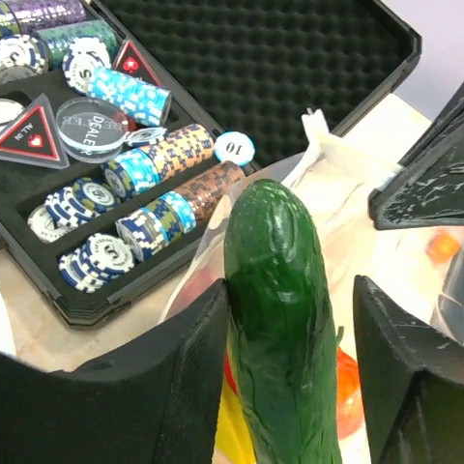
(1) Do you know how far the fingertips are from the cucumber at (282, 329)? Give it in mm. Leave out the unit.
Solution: 22
